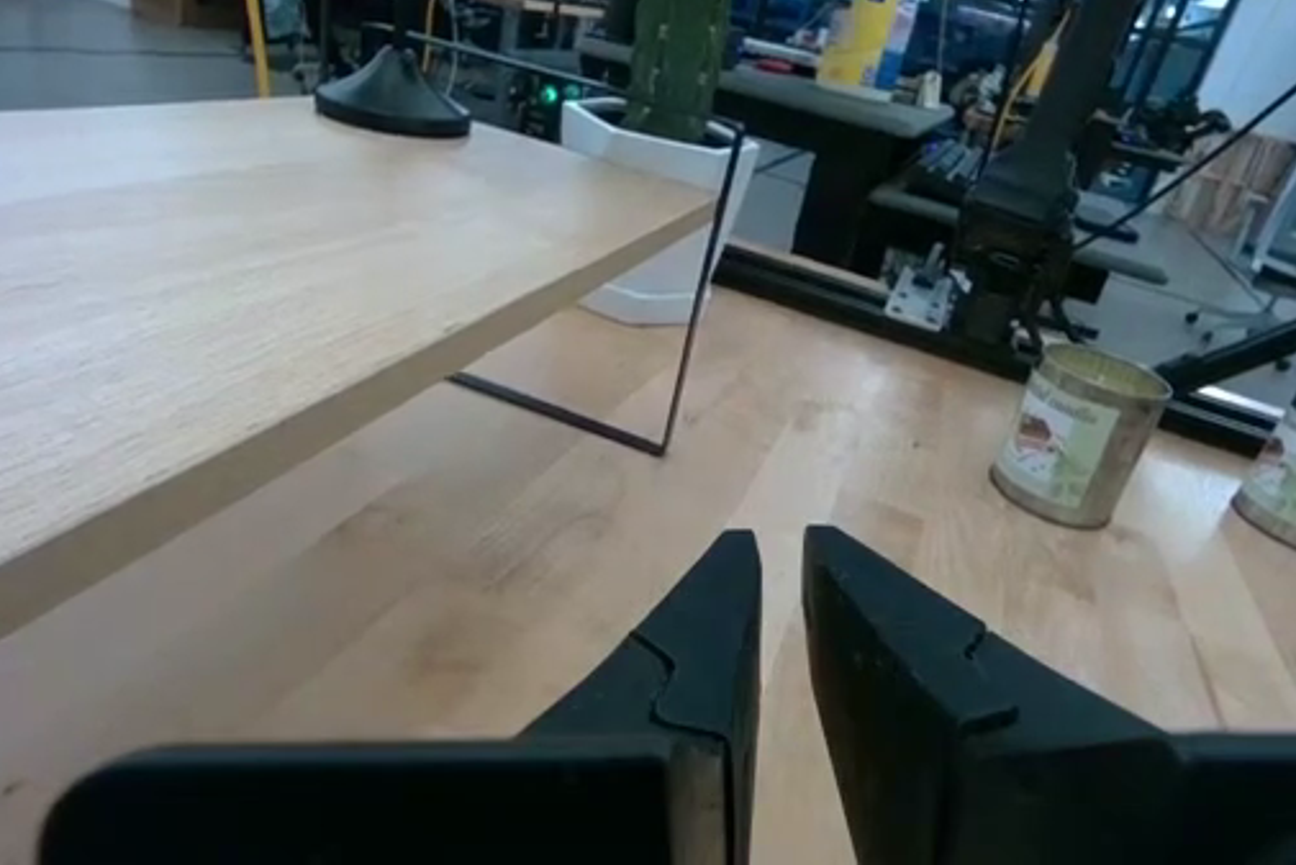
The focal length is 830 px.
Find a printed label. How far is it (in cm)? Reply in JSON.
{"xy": [1063, 429], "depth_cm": 47.5}
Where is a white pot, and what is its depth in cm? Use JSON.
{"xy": [648, 299], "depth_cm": 61.9}
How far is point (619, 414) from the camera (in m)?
0.495
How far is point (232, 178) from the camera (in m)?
0.261
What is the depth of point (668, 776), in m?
0.035
